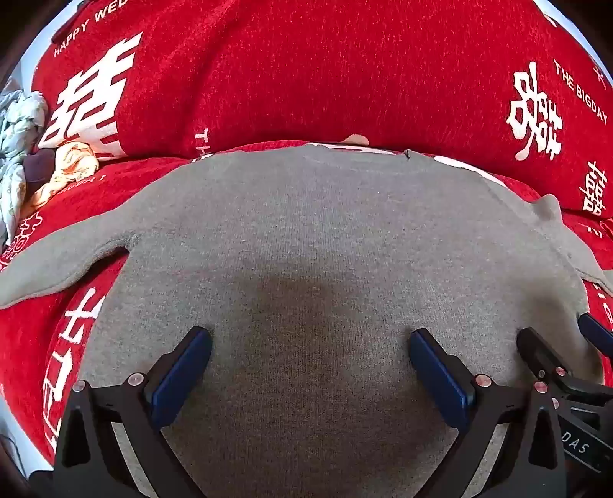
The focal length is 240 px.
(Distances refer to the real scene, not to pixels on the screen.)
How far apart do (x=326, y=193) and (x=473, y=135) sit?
252 millimetres

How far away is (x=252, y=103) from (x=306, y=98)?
7.5 cm

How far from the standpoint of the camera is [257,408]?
9.3cm

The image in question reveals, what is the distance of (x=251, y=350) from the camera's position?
0.112m

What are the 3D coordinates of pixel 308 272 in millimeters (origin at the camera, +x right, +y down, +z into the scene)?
(0, 7, 143)

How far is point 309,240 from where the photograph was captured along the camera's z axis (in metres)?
0.160

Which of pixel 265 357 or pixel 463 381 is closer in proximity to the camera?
pixel 463 381

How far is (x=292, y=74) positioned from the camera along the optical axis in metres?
0.229

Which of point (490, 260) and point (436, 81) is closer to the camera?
point (490, 260)

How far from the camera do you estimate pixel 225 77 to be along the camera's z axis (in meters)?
0.239

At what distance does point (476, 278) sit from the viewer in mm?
132

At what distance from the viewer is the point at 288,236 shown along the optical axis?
0.162m

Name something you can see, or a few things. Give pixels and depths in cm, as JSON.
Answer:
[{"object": "small grey knitted sweater", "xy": [306, 238], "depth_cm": 16.1}, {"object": "red sofa cover", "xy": [345, 77], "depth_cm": 22.2}]

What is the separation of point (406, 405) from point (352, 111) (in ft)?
1.022

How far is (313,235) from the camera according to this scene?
16.3 centimetres

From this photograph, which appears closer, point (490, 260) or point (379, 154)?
point (490, 260)

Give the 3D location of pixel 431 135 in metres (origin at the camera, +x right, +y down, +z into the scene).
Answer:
(0.169, -0.172, 0.261)

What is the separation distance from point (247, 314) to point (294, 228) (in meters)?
0.071
